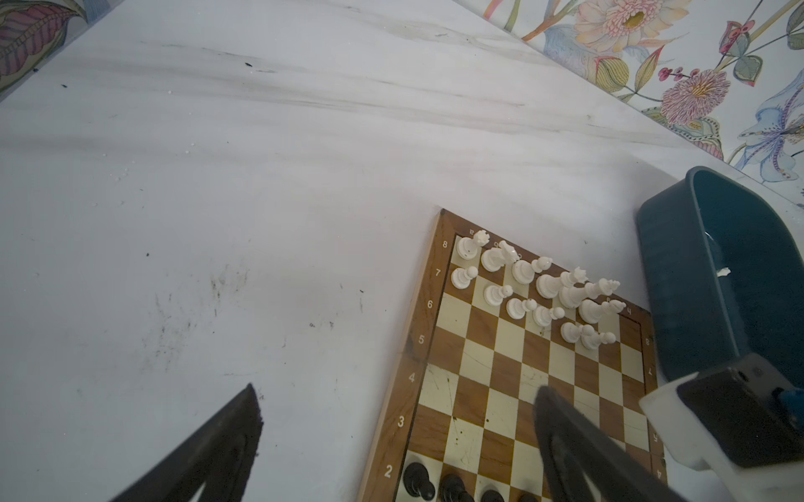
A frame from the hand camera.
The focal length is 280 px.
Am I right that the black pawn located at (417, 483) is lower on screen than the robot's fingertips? Yes.
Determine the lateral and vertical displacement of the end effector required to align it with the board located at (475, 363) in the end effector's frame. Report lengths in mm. 60 millimeters right; 81 millimeters down.
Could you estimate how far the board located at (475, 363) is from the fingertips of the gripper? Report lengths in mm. 134 millimeters.
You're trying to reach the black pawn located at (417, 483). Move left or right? Right.
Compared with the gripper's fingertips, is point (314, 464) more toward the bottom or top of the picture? Bottom.
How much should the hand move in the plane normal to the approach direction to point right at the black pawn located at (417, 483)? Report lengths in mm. 12 millimeters right; 103 millimeters down.
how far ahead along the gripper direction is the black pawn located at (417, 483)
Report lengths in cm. 2.7 centimeters.
